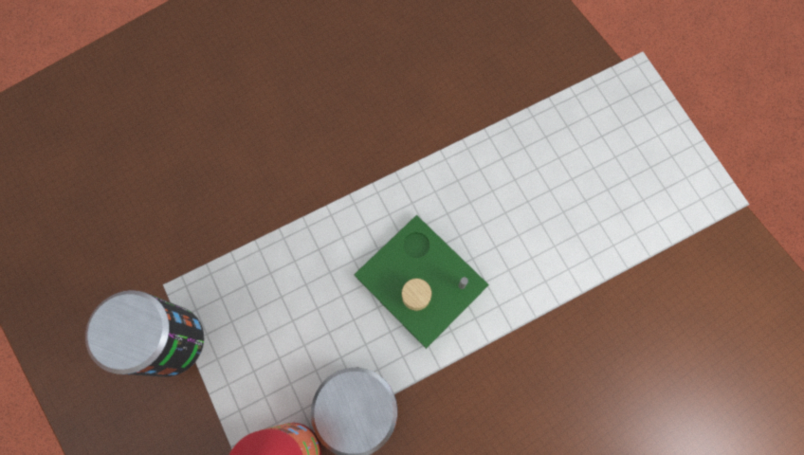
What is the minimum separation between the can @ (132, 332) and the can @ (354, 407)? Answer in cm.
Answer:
13.1
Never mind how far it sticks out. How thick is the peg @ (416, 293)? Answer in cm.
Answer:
3.0
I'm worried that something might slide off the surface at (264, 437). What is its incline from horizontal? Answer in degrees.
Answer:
65
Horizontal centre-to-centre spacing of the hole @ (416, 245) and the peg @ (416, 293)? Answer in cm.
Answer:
5.6
